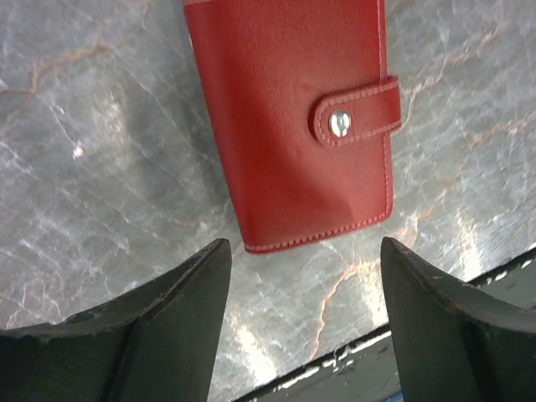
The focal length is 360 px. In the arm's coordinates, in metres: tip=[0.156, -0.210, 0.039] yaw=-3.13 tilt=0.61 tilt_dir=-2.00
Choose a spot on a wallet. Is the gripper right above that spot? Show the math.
Wallet: pixel (301, 91)
Going straight down, the gripper lands at: (296, 235)
Error right in the image ≈ 0.003 m
Error up in the image ≈ 0.061 m
Image right, in the arm's axes = (cos(yaw), sin(yaw)) = (cos(-3.13), sin(-3.13)) = (-1.000, -0.012)
Image up, in the arm's axes = (-sin(yaw), cos(yaw)) = (0.012, -1.000)
Move = error right × image right + error up × image up = 0.003 × (-1.000, -0.012) + 0.061 × (0.012, -1.000) = (-0.002, -0.061) m
Goal = tip + move = (0.156, -0.210) + (-0.002, -0.061) = (0.154, -0.271) m
Length of the move = √((-0.002)² + (-0.061)²) = 0.061 m
Lined up (within 0.02 m)? 0.061 ≥ 0.02, so no
